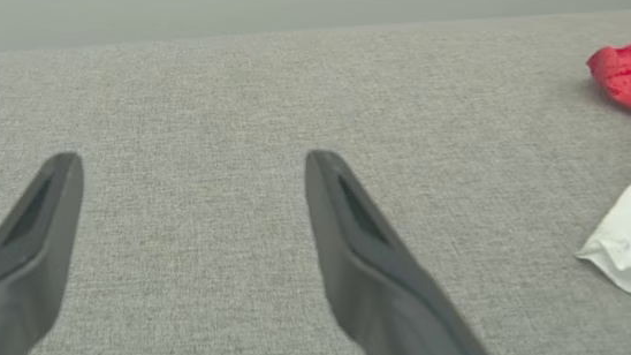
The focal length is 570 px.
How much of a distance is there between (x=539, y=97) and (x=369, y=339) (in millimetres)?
291

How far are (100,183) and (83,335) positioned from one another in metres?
0.084

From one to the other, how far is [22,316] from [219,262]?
0.161 m

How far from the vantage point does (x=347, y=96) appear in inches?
13.22

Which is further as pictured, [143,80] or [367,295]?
[143,80]

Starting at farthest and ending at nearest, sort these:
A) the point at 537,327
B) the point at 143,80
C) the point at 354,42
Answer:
the point at 354,42 → the point at 143,80 → the point at 537,327

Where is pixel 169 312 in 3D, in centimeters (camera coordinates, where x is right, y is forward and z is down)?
(-5.5, 21.1, 5.2)

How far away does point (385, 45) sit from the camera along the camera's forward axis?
40.2 cm

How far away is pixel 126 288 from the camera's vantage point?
0.216 meters

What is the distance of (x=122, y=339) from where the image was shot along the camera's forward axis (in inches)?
7.88

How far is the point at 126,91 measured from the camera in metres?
0.330

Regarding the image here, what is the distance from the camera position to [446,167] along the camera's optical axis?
0.289 m

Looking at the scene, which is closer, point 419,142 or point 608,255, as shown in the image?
point 608,255

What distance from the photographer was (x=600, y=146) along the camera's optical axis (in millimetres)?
310

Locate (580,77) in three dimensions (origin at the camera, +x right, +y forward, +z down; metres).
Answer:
(0.151, 0.368, -0.059)

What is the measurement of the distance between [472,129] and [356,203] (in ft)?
0.765

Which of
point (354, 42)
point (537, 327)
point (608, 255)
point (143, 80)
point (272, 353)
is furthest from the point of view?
point (354, 42)

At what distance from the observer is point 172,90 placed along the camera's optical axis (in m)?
0.332

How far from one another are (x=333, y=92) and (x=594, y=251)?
0.490 feet

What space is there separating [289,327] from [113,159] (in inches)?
5.01

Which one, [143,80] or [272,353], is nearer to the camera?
[272,353]

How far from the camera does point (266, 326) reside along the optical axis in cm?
21.2

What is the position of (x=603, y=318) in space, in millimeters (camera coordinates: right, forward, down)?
(99, 232, 49)
